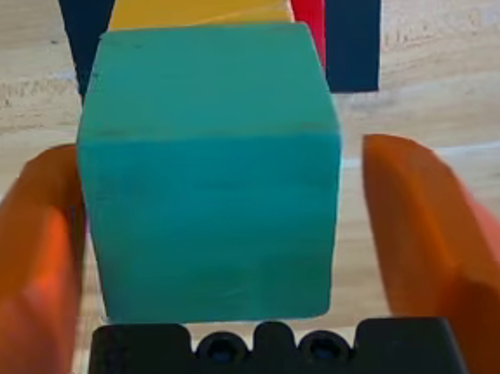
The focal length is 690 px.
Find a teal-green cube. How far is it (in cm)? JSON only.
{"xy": [208, 131], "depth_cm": 10.3}
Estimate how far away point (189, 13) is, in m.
0.139
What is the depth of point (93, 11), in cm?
22.0
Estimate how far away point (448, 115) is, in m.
0.241
